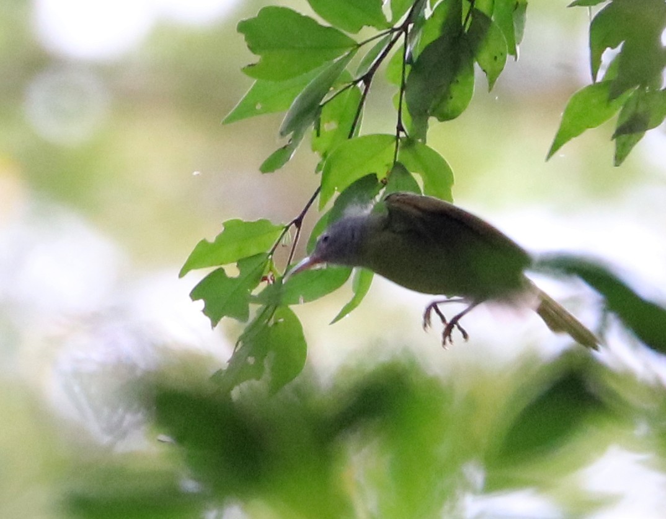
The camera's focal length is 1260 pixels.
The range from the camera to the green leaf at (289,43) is 48.5 cm.
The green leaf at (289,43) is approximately 2.6 cm in width.
